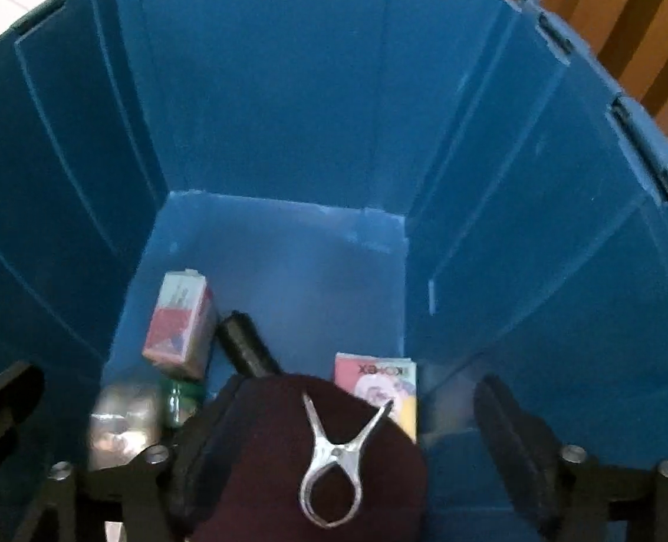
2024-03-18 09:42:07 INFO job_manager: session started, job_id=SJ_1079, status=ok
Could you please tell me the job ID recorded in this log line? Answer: The job ID is SJ_1079.
Camera-to-spot at [194, 356] range? Roughly is fine. Answer: 29 cm
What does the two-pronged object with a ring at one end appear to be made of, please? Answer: It appears to be made of silvery metal.
Judging from the image, how far is the metal clip at [334, 469] from the blue bin at [278, 75]? Roughly is fine. Answer: 35 cm
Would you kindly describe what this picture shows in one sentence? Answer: A camera mounted on a gripper looks down into a blue bin holding a dark maroon item with a silvery two-pronged object on it, a couple of small colourful boxes, a black cylindrical object and some other small items.
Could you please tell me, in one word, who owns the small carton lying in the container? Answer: Unknown
